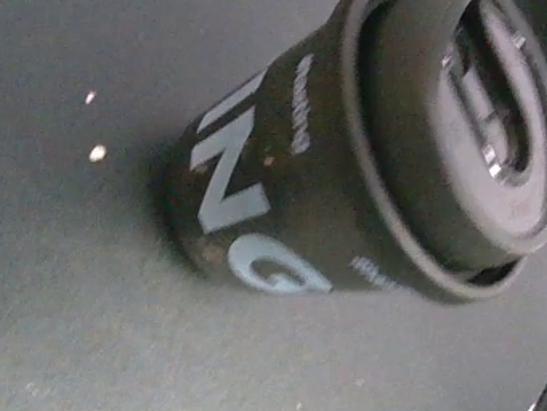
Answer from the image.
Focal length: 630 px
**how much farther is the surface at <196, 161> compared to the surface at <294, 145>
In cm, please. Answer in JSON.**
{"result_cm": 4.1}

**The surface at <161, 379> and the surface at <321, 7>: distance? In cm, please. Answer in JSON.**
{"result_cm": 18.4}

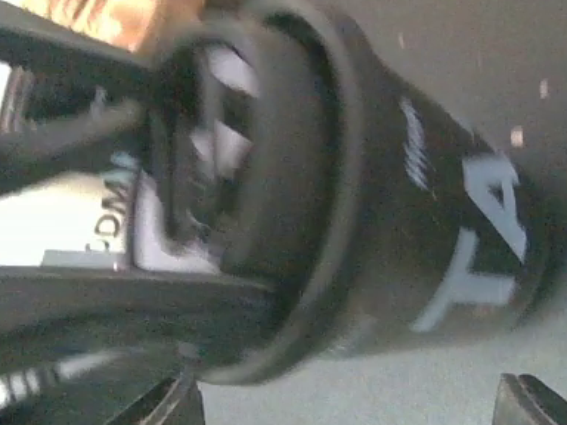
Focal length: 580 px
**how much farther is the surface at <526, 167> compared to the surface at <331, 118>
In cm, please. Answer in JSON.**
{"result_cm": 7.2}

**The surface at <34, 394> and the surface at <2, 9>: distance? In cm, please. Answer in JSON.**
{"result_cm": 8.7}

